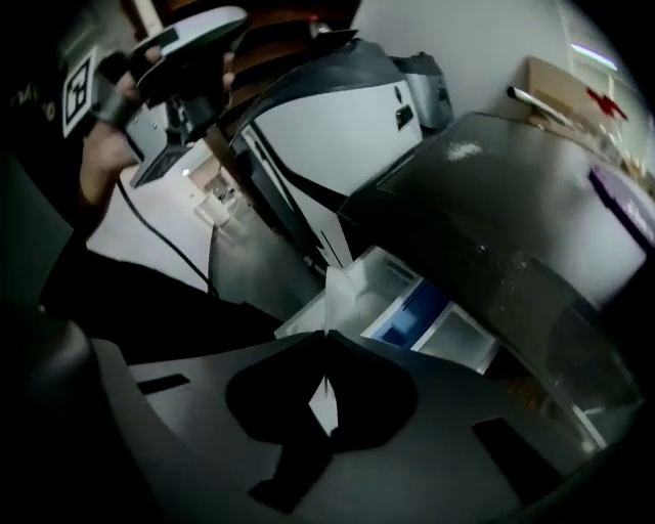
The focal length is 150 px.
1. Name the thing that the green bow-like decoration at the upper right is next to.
The bow-like decoration is red, not green; it's by a tan box.
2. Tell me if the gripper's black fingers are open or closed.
Closed, with the tips together.
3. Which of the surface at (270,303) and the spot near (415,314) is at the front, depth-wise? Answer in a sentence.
Looking at the surface at (270,303) and the spot near (415,314), what sits nearer the lens is the spot near (415,314).
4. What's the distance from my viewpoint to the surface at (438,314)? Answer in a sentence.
The surface at (438,314) appears at a camera distance of 118 millimeters.
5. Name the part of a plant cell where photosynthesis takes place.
The chloroplast
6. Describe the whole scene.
A tilted, wide-angle indoor view shows two black gripper fingers in front of pale containers, one with a blue part. At the left, someone in dark clothes holds a device with a black-and-white square marker. A bulky white and black object, a large shiny grey surface and a tan box with a red decoration are farther back.
